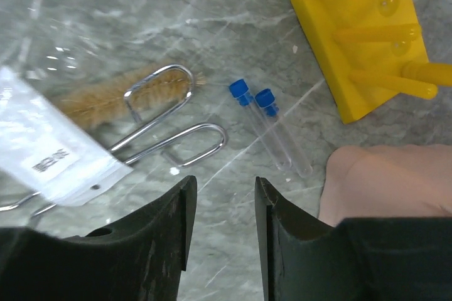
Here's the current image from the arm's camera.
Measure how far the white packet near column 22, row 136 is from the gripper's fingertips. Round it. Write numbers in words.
Five inches
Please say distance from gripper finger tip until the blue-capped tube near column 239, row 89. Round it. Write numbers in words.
Three inches
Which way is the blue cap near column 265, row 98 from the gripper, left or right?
Right
